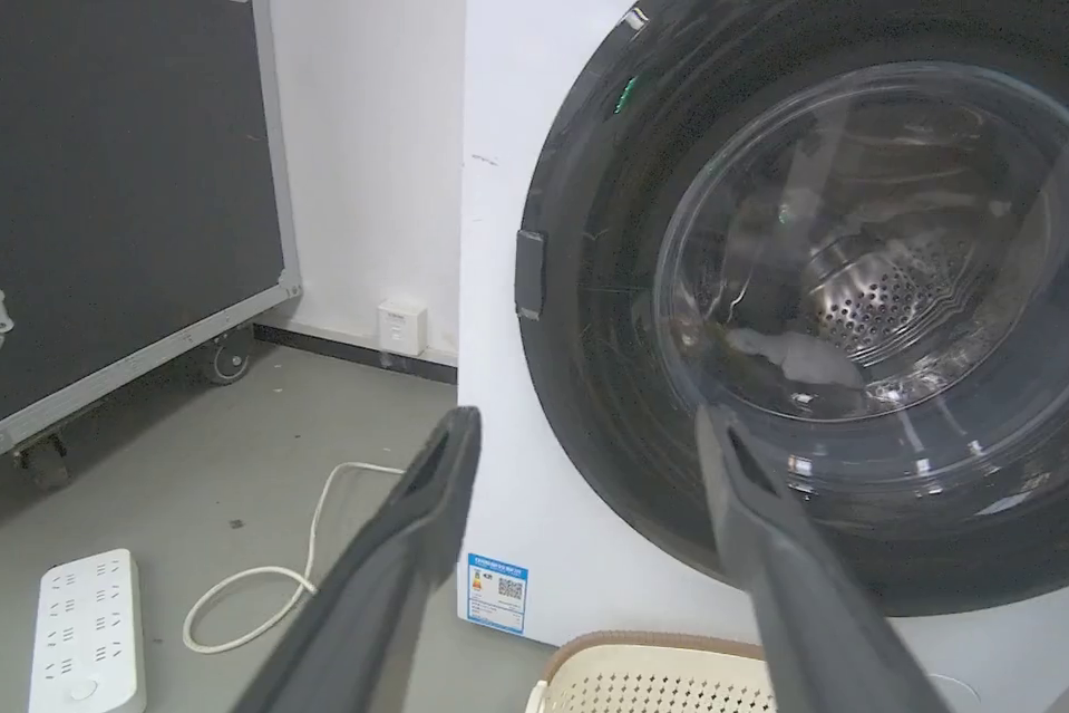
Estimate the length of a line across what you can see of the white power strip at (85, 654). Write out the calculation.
Physical span: about 10.7 cm
Edge pixels: (33, 658), (139, 651)
Span in the image = sqrt((139 - 33)^2 + (658 - 651)^2) = 106 px
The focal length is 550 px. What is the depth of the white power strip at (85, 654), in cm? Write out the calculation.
Depth = focal length * physical span / span in the image = 550 * 10.7 / 106 = 55.5 cm
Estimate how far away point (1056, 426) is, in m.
0.37
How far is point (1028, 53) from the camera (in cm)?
27.4
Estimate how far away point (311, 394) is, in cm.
109.0
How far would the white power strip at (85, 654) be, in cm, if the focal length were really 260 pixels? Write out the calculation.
Depth = focal length * physical span / span in the image = 260 * 10.7 / 106 = 26.2 cm
